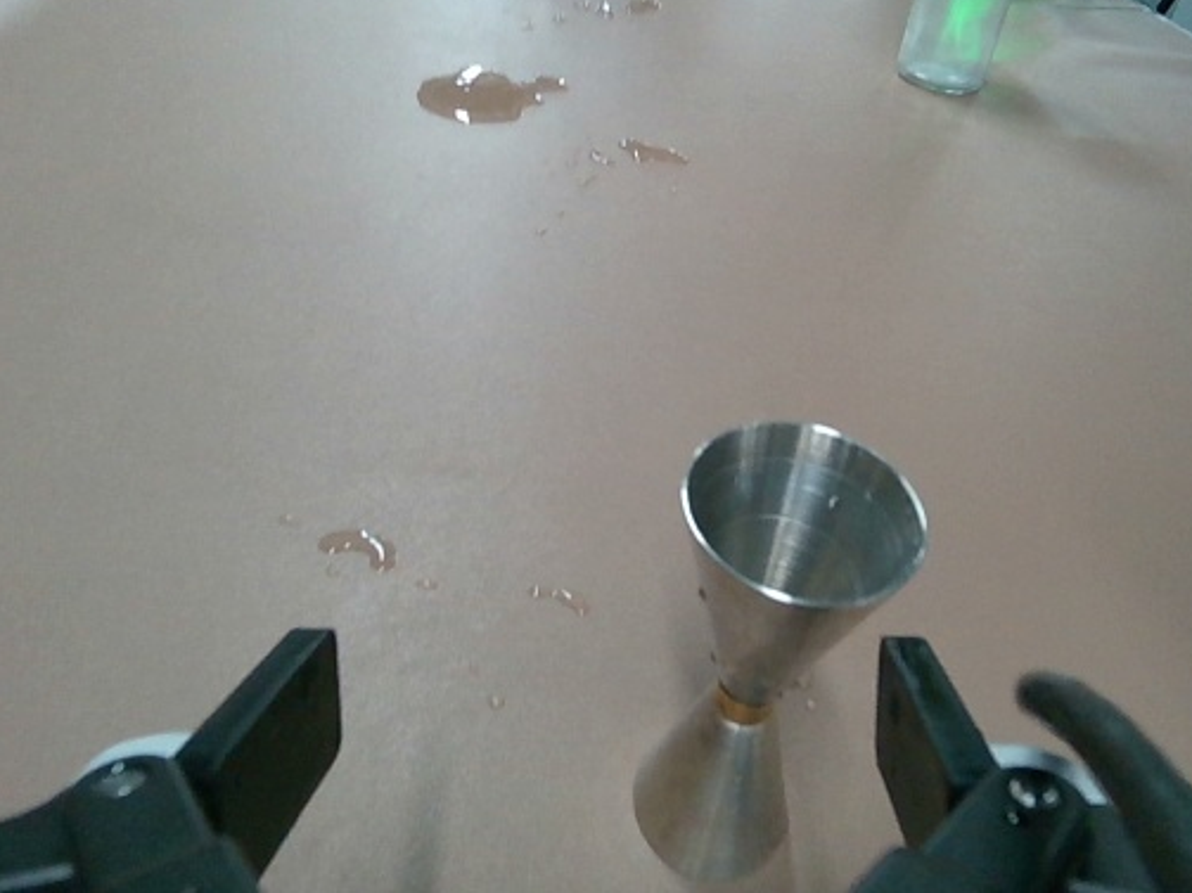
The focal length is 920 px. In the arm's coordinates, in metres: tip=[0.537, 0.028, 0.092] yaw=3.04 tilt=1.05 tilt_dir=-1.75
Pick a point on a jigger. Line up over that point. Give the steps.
Jigger: pixel (785, 662)
Where the gripper would land: below the picture
Gap right in the picture: about 0.036 m
Gap up in the picture: about 0.014 m
Picture right, in the arm's axes = (cos(yaw), sin(yaw)) = (cos(3.04), sin(3.04)) = (-0.995, 0.101)
Picture up, in the arm's axes = (-sin(yaw), cos(yaw)) = (-0.101, -0.995)
Move = gap right * picture right + gap up * picture up = 0.036 * (-0.995, 0.101) + 0.014 * (-0.101, -0.995) = (-0.037, -0.010) m
Target = tip + move = (0.537, 0.028) + (-0.037, -0.010) = (0.500, 0.018) m
Length of the move = sqrt((-0.037)^2 + (-0.010)^2) = 0.038 m
Lined up to begin with (within 0.02 m)? 0.038 >= 0.02, so no
